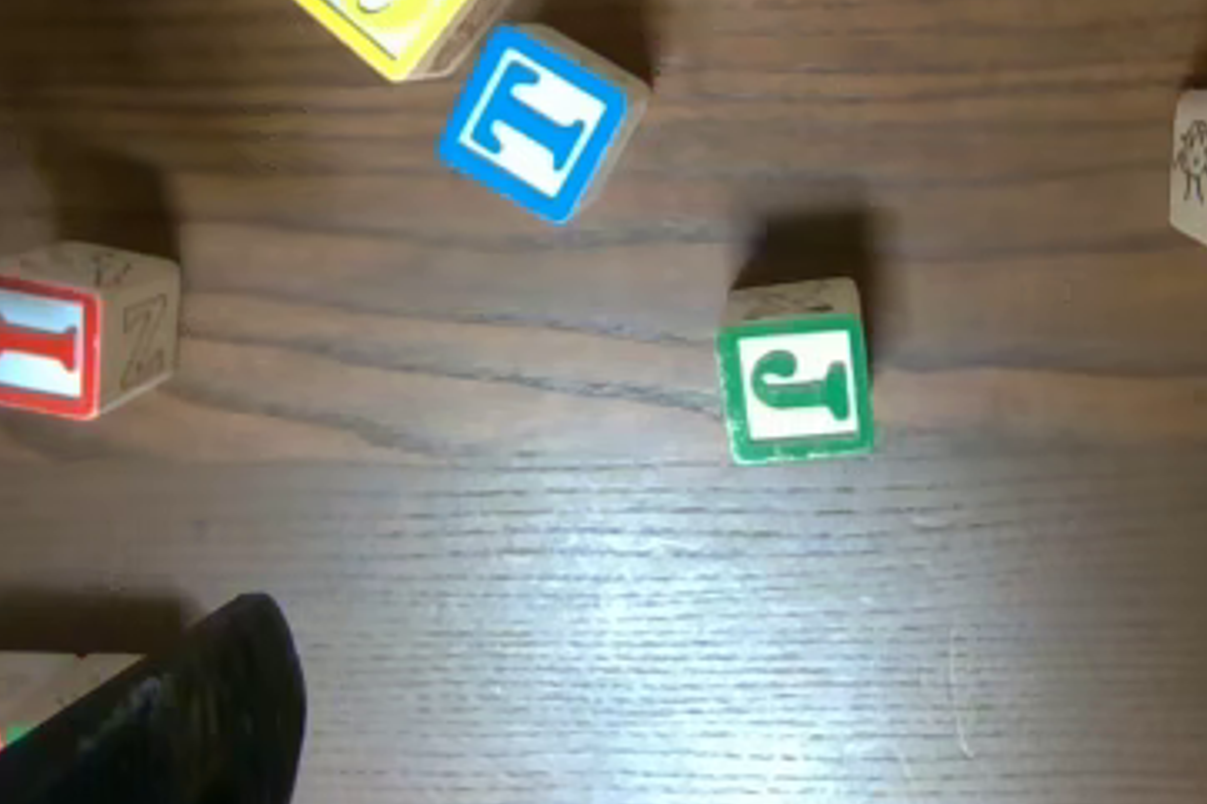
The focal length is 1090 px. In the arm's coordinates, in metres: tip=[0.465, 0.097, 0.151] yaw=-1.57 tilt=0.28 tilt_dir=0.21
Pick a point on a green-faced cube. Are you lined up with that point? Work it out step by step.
Green-faced cube: at (791, 351)
Where the gripper would land: (796, 336)
Offset right in the picture ~ -0.001 m
Offset up in the picture ~ -0.004 m
Picture right, in the arm's axes = (cos(yaw), sin(yaw)) = (cos(-1.57), sin(-1.57)) = (0.001, -1.000)
Picture up, in the arm's axes = (-sin(yaw), cos(yaw)) = (1.000, 0.001)
Move = offset right * picture right + offset up * picture up = -0.001 * (0.001, -1.000) + (-0.004) * (1.000, 0.001) = (-0.004, 0.001) m
New position = tip + move = (0.465, 0.097) + (-0.004, 0.001) = (0.461, 0.098) m
Distance to move = sqrt((-0.004)**2 + 0.001**2) = 0.004 m
Lined up (within 0.02 m)? 0.004 < 0.02, so yes
